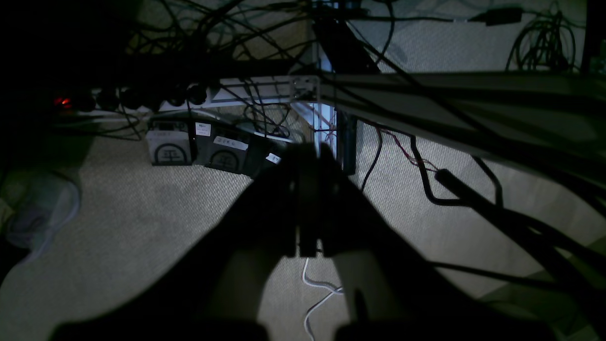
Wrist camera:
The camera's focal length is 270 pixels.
Please tell me the depth of pixel (336, 112) as seen from the camera. I need it in centimetres. Return JSON.
=> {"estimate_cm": 58.2}
Depth of pixel (43, 182) from the viewer, in centimetres? Return JSON.
=> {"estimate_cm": 60.0}
i need the depth for pixel (192, 167)
I need it in centimetres. Return JSON.
=> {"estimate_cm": 65.4}
Measure the straight-line distance from pixel (336, 112) to pixel (105, 156). I need it in centimetres. Return JSON.
=> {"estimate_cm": 53.7}
What's the range from the camera to pixel (194, 219), in centimetres? Return JSON.
=> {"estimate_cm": 69.9}
